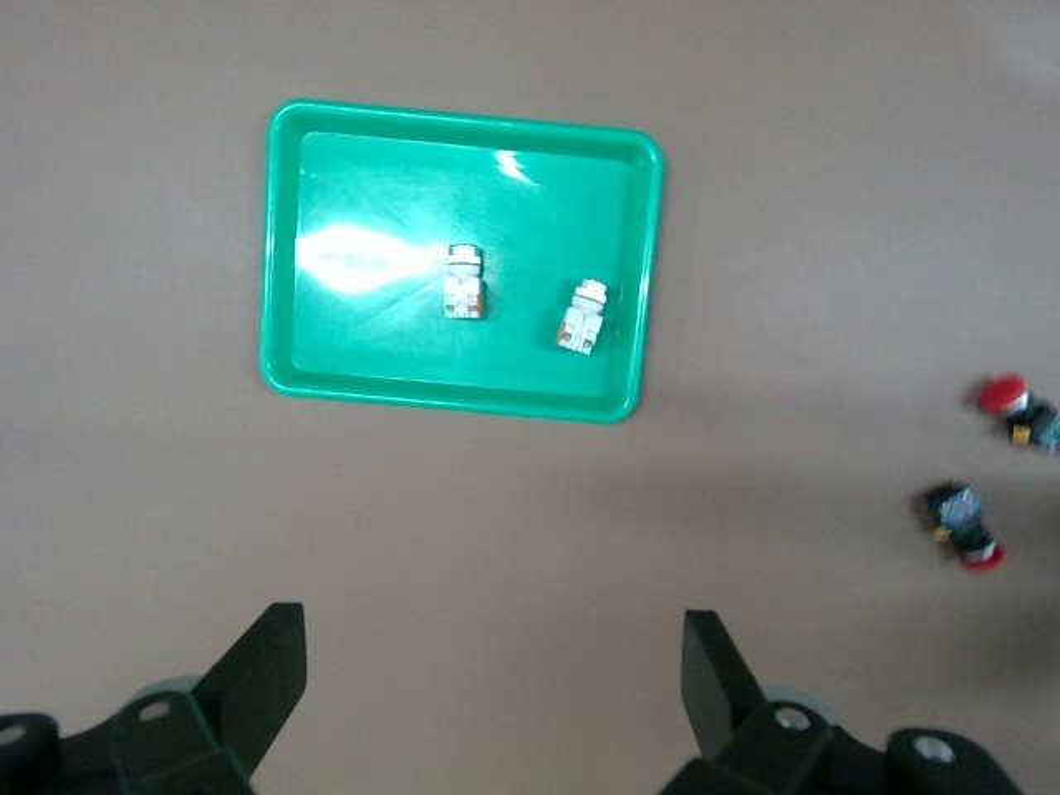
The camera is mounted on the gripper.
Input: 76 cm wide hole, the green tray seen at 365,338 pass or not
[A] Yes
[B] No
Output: A
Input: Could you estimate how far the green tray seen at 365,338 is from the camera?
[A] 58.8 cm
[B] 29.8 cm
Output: A
